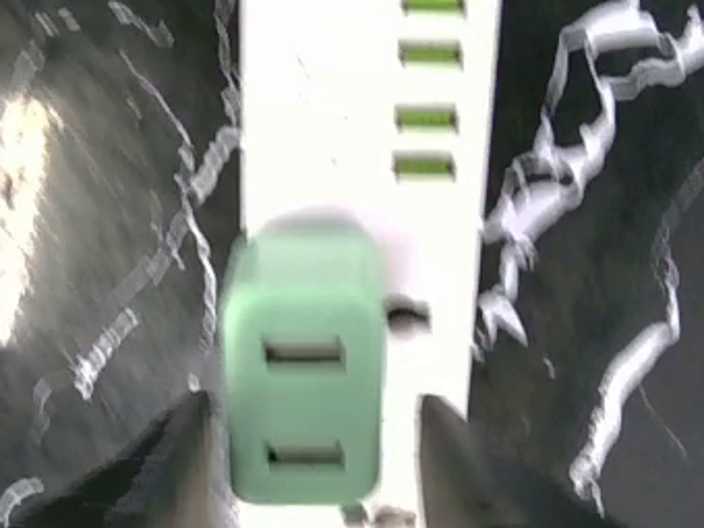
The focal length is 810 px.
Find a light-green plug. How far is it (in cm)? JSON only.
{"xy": [305, 379], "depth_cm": 12.8}
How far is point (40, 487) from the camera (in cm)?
22.2
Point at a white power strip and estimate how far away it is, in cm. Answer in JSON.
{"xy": [336, 30], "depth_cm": 15.5}
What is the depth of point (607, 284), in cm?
20.0
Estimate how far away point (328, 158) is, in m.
0.163
